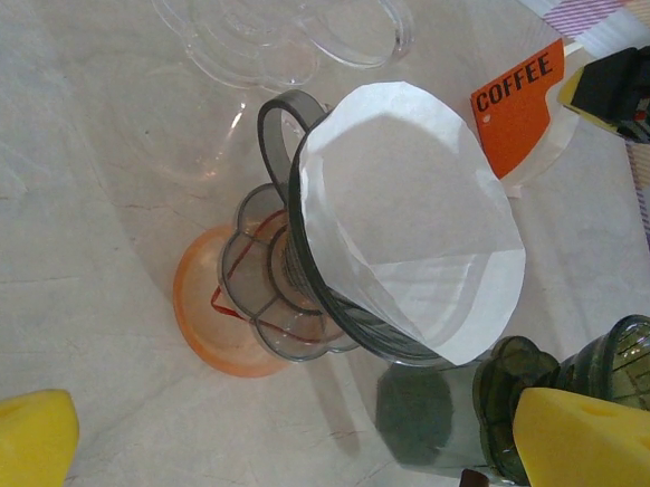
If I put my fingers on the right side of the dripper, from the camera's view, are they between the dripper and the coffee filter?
yes
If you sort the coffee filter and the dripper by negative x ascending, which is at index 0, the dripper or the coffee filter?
the coffee filter
